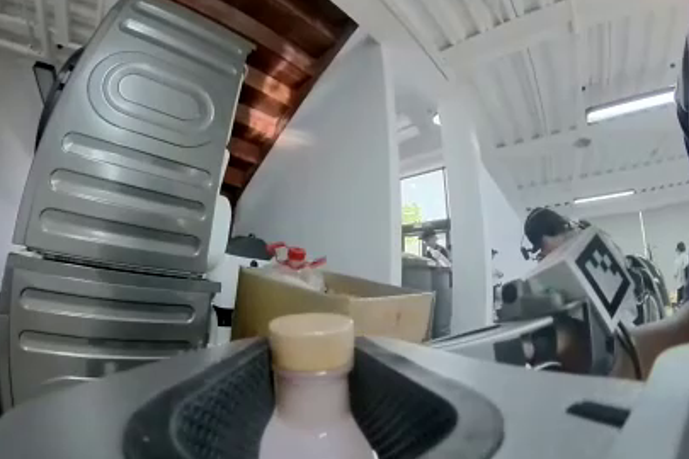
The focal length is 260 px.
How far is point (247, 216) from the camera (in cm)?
219.9
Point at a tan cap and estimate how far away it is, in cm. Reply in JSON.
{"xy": [307, 344], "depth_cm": 9.4}
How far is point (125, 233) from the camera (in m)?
0.524
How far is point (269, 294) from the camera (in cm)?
77.8
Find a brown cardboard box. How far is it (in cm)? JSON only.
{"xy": [383, 310], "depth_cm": 66.9}
